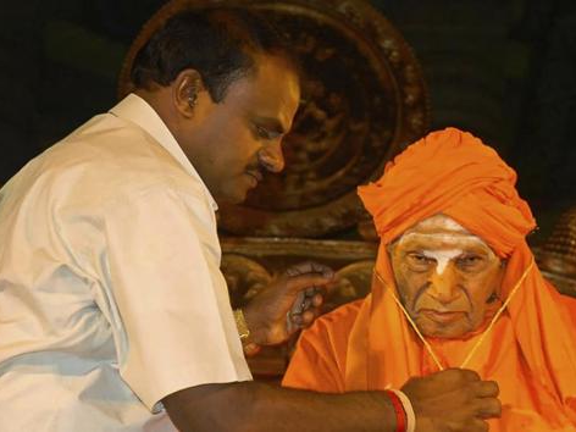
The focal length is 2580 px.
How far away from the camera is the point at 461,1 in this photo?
9794 millimetres

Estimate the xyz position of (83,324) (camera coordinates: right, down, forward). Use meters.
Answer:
(-0.33, 0.17, 4.14)

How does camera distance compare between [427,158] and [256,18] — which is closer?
[256,18]

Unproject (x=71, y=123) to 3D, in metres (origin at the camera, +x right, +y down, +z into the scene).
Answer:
(-0.82, -0.35, 9.81)

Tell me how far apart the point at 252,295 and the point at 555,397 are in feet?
7.66

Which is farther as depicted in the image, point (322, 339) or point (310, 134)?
point (310, 134)

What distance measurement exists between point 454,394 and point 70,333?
0.74 m

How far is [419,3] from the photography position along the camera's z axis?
9757 millimetres

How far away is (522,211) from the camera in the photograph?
20.5 feet

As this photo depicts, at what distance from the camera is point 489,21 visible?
9.80 m

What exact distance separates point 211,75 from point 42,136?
539 centimetres

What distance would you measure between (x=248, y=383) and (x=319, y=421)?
0.15 metres

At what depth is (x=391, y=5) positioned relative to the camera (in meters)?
9.70

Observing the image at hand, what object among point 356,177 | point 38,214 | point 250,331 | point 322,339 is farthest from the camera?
point 356,177

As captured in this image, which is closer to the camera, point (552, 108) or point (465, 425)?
point (465, 425)

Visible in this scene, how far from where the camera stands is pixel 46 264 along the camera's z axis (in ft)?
13.4

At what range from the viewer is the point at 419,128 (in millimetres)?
9453

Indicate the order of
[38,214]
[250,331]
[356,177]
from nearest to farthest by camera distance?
[38,214] < [250,331] < [356,177]

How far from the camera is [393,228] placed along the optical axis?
632 cm

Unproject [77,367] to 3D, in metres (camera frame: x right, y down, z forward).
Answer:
(-0.34, 0.25, 4.16)

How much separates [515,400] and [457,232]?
1.41 feet

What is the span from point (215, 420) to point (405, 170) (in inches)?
96.0

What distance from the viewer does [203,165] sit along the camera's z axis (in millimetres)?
4496
